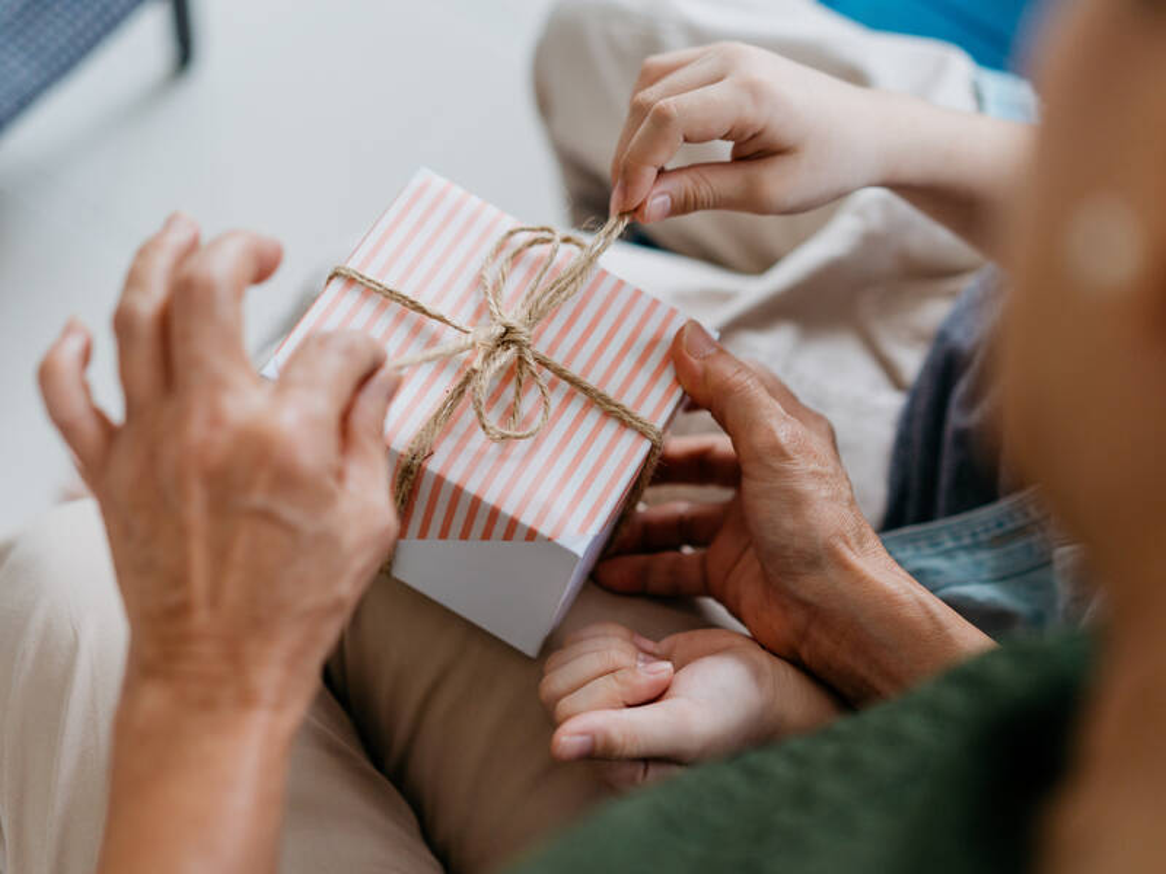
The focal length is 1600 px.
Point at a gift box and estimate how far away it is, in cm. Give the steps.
Pixel: (566, 433)
Endpoints: (443, 179), (557, 621)
Apparent size = sqrt((557 - 443)^2 + (621 - 179)^2) = 456 px
Real size ≈ 15.5 cm
Depth = focal length * real size / apparent size = 1600 * 15.5 / 456 = 54.4 cm
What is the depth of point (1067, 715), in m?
0.402
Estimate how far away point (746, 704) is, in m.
0.542
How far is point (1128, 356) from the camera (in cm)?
33.4
